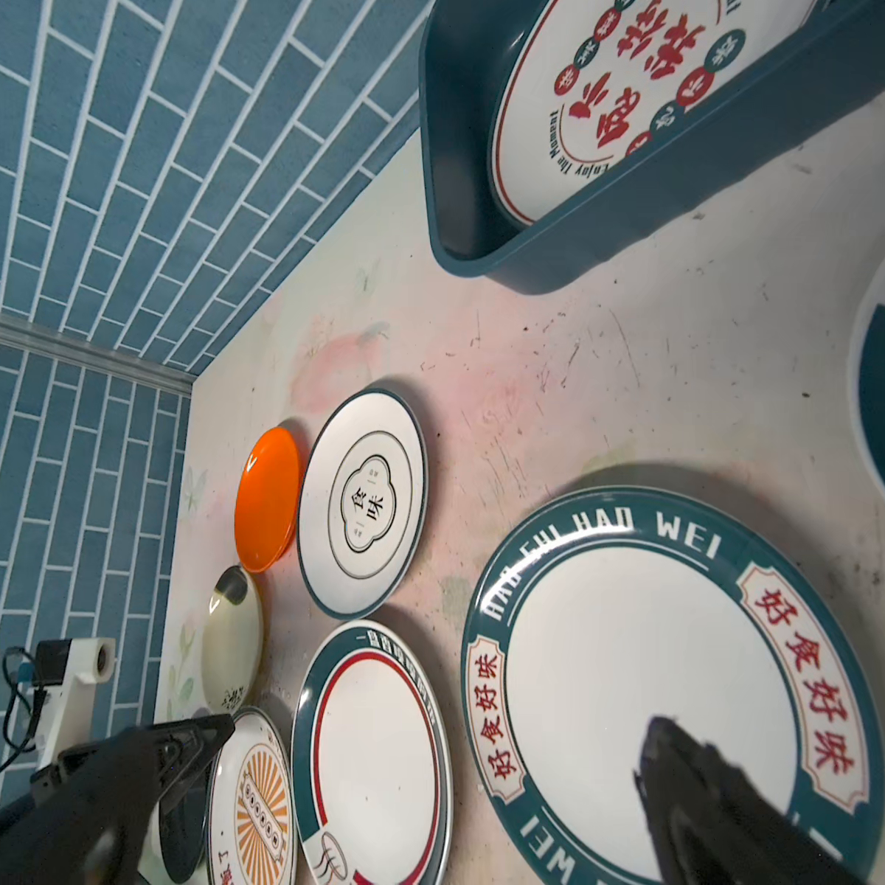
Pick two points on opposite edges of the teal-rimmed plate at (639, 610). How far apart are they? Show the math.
Real size ~ 18.1 cm
Edge pixels: (462, 692), (863, 677)
Size in the image = sqrt((863 - 462)**2 + (692 - 677)**2) = 401 px
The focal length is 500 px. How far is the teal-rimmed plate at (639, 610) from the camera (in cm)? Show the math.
Distance from the camera = focal length * real size / size in the image = 500 * 18.1 / 401 = 22.6 cm
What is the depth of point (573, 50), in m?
0.331
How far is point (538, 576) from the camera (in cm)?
28.1
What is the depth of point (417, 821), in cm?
32.6
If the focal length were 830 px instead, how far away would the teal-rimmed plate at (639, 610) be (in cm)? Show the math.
Distance from the camera = focal length * real size / size in the image = 830 * 18.1 / 401 = 37.5 cm
